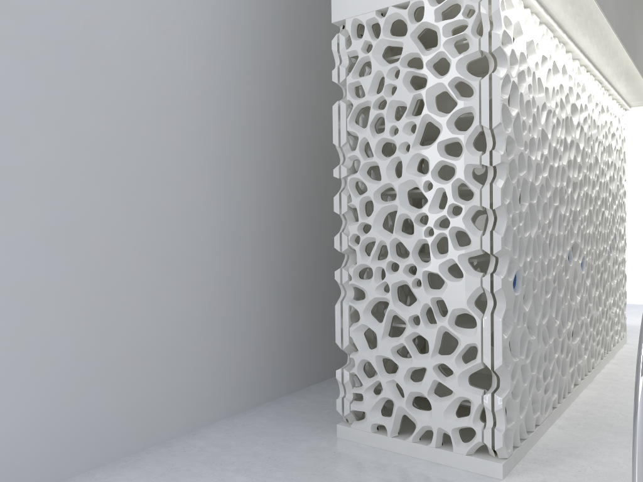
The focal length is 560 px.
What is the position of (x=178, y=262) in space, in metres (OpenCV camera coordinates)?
(-1.10, 0.16, 4.26)

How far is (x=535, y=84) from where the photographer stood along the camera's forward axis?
4051 millimetres

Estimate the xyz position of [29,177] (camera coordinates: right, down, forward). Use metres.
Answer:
(-1.76, -0.38, 3.36)

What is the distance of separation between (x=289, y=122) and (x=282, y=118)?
0.33 feet

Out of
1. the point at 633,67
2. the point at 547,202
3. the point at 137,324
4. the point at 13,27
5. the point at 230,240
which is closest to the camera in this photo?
the point at 13,27

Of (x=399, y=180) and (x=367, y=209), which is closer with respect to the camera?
(x=399, y=180)

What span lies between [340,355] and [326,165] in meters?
2.05

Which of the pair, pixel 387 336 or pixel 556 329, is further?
pixel 556 329

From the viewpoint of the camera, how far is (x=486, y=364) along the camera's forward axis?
3503mm

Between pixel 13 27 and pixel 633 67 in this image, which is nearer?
pixel 13 27

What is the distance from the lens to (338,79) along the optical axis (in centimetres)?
419

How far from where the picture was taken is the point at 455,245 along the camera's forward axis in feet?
11.9

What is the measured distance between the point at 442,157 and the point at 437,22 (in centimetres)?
89

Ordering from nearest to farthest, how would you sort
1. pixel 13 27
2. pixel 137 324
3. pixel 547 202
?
pixel 13 27, pixel 137 324, pixel 547 202

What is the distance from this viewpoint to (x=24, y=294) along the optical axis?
334 cm

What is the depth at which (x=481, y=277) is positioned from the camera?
11.6ft

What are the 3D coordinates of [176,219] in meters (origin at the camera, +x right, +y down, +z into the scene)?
(-1.11, -0.17, 4.25)

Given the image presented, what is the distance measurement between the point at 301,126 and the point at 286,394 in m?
2.60

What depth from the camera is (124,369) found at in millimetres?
3891

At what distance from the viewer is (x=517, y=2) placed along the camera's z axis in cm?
368

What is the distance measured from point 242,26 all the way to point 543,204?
2908 mm

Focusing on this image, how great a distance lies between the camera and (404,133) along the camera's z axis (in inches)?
150

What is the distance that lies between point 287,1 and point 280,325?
3078 mm
